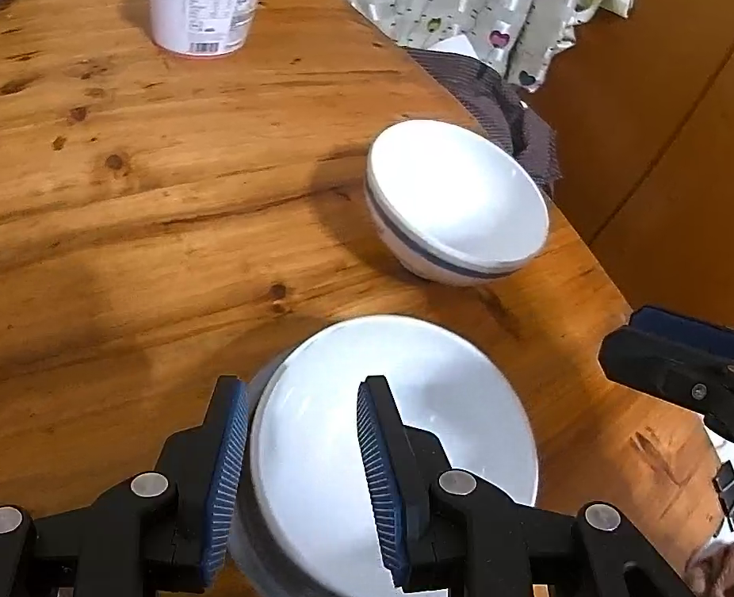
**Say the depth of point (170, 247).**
10.0 inches

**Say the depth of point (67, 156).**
10.5 inches

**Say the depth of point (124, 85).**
12.6 inches

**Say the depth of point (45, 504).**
6.4 inches

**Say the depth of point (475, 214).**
12.1 inches

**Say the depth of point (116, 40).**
14.0 inches

